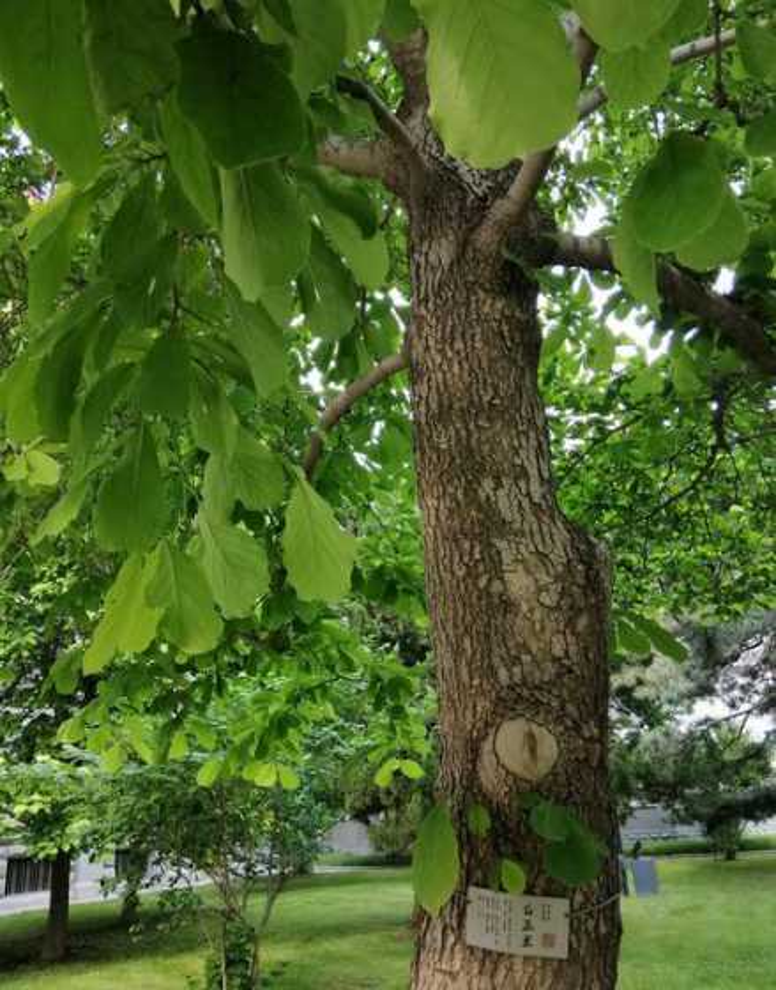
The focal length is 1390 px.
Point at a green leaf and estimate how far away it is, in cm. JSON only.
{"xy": [239, 98], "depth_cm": 129.6}
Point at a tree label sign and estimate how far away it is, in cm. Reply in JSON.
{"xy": [518, 923], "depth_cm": 223.0}
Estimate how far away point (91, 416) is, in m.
1.70
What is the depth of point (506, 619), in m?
2.38
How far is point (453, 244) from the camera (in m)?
2.65
